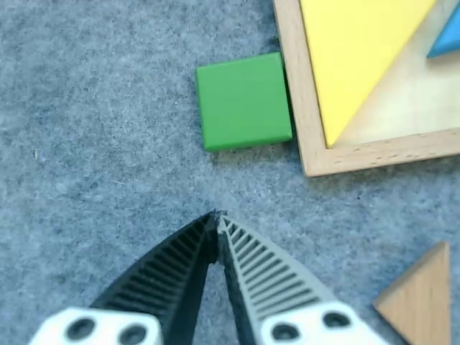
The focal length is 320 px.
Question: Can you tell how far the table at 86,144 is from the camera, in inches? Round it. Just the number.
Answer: 6

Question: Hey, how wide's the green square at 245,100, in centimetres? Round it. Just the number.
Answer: 3

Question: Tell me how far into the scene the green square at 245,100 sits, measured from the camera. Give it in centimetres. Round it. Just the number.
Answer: 12

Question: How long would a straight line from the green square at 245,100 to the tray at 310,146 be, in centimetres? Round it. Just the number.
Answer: 3

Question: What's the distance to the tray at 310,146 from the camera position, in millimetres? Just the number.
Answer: 120

